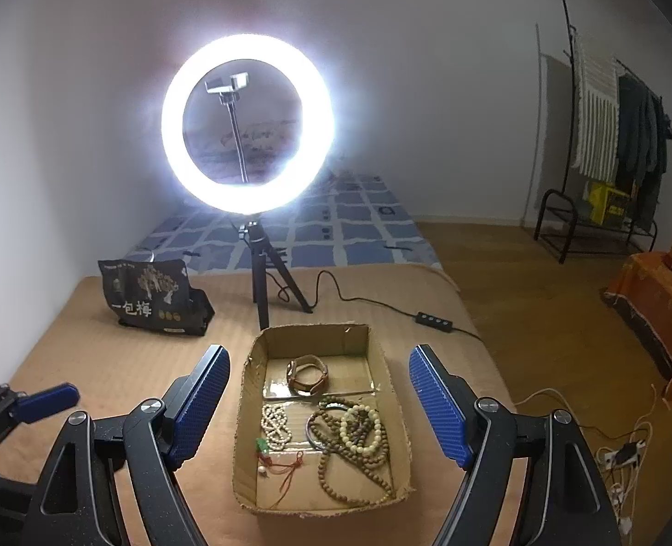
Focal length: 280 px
[request] How far off is the spot at (445,274) from whoever took this picture?
[reply] 62.4 centimeters
[request] Could you check which is nearer to the camera, the spot at (485,96) or the spot at (123,321)?
[reply] The spot at (123,321)
[request] The spot at (285,487) — depth?
[reply] 24.2 centimeters
[request] Depth reading at the spot at (427,90)?
[reply] 130.4 centimeters
[request] Of the spot at (424,181) and the spot at (87,162), is the latter farther from the camera?
[reply] No
[request] How far is the spot at (427,90) away from the spot at (123,321)?
[reply] 172.0 centimeters
